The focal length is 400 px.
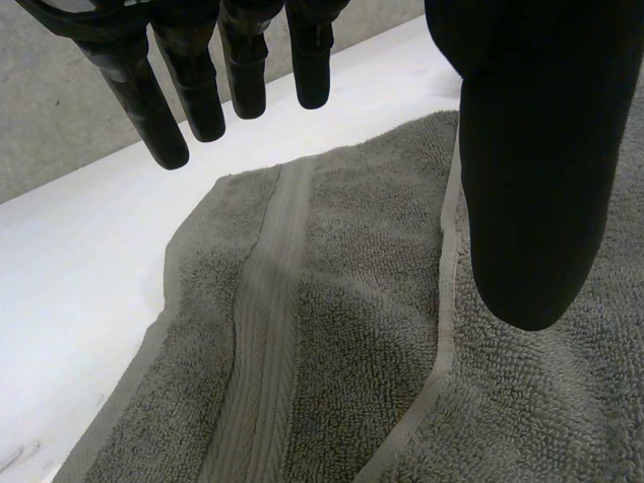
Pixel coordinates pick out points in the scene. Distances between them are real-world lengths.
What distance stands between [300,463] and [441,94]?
40.7cm

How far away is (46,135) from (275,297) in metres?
0.603

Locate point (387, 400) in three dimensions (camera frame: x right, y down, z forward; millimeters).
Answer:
(25, 61, 151)

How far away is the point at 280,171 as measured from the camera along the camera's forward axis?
36.3 cm

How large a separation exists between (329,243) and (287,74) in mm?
602

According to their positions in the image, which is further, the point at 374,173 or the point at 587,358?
the point at 374,173

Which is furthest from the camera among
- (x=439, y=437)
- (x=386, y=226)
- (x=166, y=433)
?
(x=386, y=226)

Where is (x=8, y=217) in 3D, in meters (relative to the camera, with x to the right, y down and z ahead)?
(-0.420, -0.032, 0.530)

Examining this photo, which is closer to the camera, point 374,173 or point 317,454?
point 317,454

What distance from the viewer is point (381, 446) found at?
13.5 cm

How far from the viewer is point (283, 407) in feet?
0.536

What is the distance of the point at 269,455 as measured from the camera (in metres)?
0.149

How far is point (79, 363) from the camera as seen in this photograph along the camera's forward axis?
236 millimetres

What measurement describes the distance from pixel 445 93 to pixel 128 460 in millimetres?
433

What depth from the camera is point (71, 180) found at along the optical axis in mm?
589

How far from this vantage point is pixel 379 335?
0.577 ft

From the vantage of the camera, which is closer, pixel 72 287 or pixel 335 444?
pixel 335 444

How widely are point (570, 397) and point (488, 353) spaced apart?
2.9cm

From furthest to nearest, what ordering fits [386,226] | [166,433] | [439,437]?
[386,226] > [166,433] > [439,437]

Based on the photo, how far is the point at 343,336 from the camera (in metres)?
0.183

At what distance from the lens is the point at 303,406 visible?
0.161 metres

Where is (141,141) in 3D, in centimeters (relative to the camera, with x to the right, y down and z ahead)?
(-30.1, -16.7, 66.4)

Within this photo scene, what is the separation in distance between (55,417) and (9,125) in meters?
0.573
